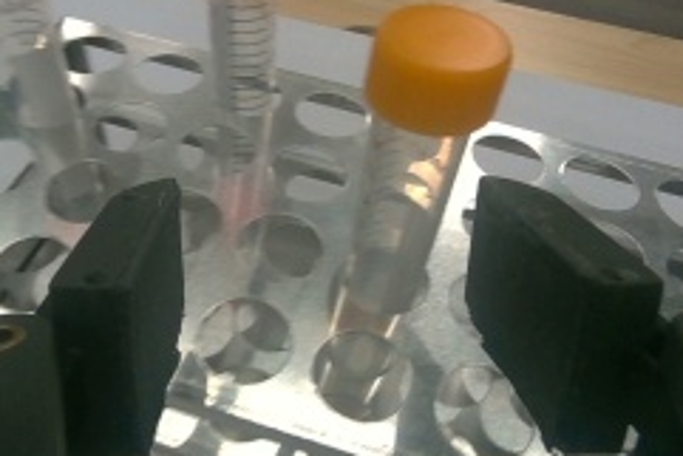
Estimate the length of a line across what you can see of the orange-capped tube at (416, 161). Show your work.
Real size ≈ 6.2 cm
Endpoints: (377, 330), (452, 7)
Apparent size = sqrt((452 - 377)^2 + (330 - 7)^2) = 332 px
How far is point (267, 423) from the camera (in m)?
0.10
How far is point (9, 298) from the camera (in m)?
0.13
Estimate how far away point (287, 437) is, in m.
0.11
